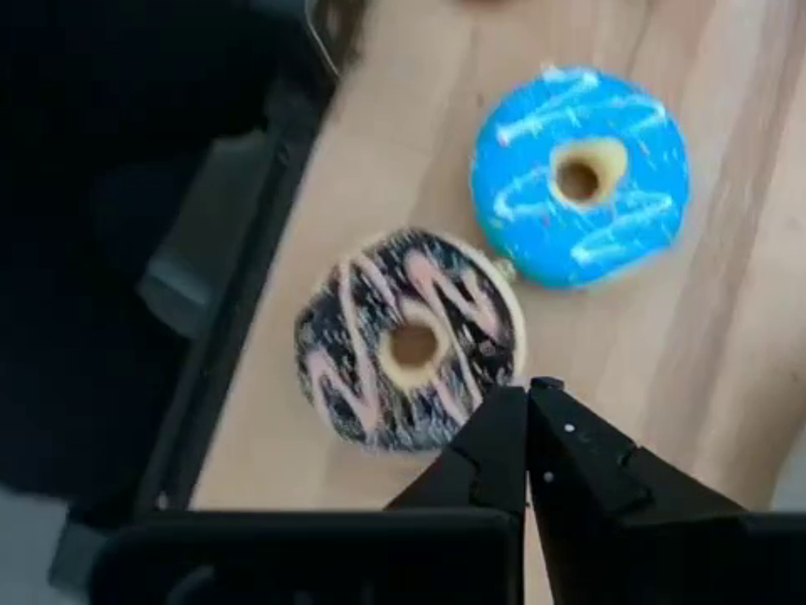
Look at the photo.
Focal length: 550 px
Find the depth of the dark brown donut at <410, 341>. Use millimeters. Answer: 190
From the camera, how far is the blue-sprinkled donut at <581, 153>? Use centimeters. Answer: 19.5
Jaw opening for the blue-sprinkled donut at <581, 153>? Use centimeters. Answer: 7.9
